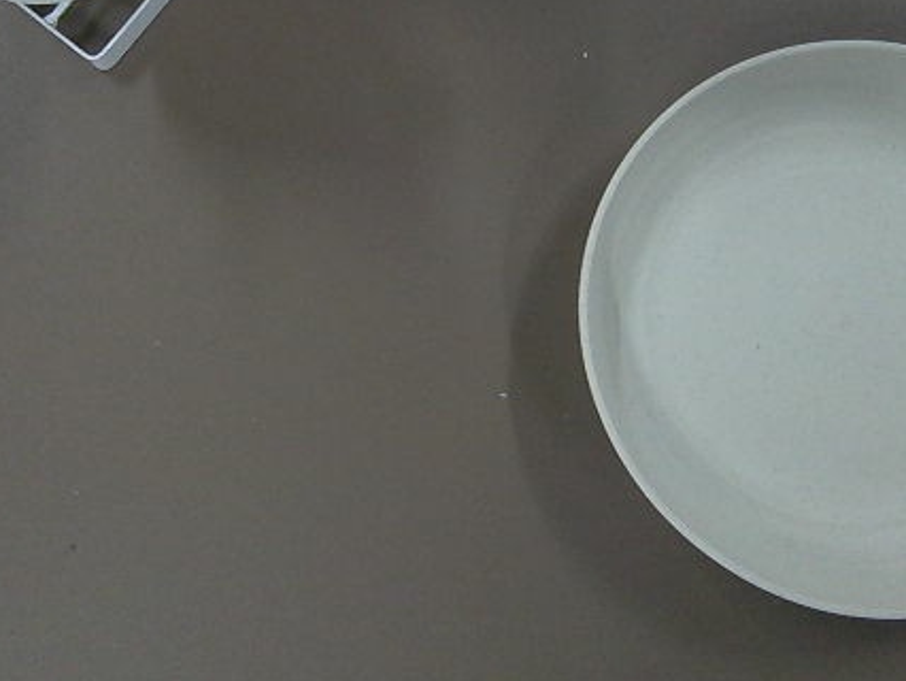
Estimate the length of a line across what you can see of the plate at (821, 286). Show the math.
True size ≈ 19.5 cm
Opposite edges: (823, 43), (823, 609)
Size in pixels = 609 - 43 = 566 px
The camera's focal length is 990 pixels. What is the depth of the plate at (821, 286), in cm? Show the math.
Depth = focal length * true size / size in pixels = 990 * 19.5 / 566 = 34.1 cm
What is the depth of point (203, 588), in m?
0.36
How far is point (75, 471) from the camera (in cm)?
36.8
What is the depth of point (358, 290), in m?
0.37
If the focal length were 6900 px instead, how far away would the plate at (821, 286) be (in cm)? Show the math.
Depth = focal length * true size / size in pixels = 6900 * 19.5 / 566 = 237.7 cm
